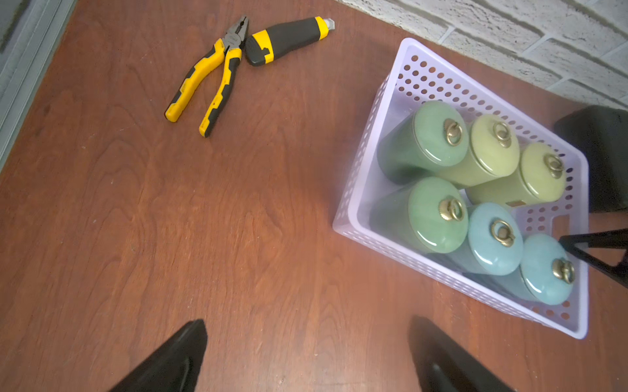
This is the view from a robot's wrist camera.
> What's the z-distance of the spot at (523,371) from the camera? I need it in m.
~0.336 meters
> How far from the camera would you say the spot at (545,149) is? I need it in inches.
~11.5 inches
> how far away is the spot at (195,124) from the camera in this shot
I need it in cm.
~28.1 centimeters
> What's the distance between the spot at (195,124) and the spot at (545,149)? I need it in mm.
~460 millimeters
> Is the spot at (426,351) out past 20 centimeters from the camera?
No
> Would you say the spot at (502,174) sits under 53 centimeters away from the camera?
Yes
